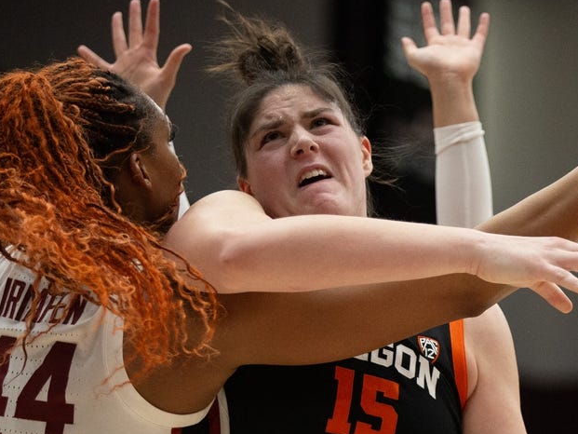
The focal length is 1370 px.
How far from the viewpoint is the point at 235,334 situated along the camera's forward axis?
8.09 feet

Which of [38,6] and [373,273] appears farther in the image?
[38,6]

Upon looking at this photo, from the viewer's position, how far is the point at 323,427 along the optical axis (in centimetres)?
279

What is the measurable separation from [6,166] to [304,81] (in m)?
0.98

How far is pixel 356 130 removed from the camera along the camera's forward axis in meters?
3.27

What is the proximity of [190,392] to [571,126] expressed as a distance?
1150cm

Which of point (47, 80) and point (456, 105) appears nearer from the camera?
point (47, 80)

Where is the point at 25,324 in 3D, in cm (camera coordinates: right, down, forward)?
(-51, 21, 266)

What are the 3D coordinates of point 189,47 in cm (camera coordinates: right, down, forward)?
(-27, -45, 367)

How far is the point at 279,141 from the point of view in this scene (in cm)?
309

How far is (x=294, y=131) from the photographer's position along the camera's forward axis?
10.1 ft

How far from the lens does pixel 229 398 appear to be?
2794 millimetres

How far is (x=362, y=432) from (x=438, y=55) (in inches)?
45.6

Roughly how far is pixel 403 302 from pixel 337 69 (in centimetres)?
120

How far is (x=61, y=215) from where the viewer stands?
2345mm

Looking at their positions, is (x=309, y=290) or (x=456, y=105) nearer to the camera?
(x=309, y=290)

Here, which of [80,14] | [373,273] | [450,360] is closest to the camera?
[373,273]

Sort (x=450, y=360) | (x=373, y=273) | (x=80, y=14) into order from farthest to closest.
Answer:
(x=80, y=14), (x=450, y=360), (x=373, y=273)

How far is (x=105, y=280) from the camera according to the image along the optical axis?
2.31m

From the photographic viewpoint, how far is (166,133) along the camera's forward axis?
2714mm

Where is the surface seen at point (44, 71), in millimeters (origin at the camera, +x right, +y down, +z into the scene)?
(-460, -274, 2596)

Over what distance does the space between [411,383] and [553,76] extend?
1120 centimetres

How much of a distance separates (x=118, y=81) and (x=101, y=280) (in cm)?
51
